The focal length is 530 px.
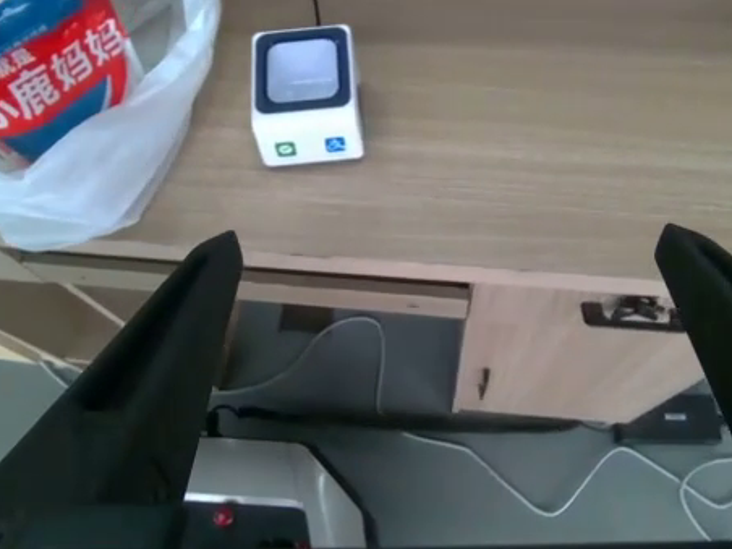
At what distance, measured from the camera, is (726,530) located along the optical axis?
0.979 m

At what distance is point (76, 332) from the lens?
1.057 meters

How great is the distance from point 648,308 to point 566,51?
0.272 m

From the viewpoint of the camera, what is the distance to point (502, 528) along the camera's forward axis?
102.0 centimetres

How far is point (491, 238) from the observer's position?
0.425 m

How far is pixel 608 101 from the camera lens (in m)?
0.483

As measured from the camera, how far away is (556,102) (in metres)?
0.488

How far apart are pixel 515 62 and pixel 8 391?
121.3cm

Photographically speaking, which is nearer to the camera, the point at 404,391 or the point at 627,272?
the point at 627,272

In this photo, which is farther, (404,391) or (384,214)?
(404,391)

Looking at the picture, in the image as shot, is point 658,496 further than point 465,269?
Yes

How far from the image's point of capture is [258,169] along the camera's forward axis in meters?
0.481

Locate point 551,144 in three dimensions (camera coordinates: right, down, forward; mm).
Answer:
(169, -118, 464)

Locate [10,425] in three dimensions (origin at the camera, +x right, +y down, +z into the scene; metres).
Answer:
(-0.731, 0.311, 1.134)

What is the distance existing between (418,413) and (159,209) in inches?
27.77

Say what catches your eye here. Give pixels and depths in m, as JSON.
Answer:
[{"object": "scanner", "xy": [310, 143], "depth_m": 0.462}, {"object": "red-and-blue packet", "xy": [31, 81], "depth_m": 0.420}]

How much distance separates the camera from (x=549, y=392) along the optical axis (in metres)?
0.766

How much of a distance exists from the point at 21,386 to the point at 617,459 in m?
1.274
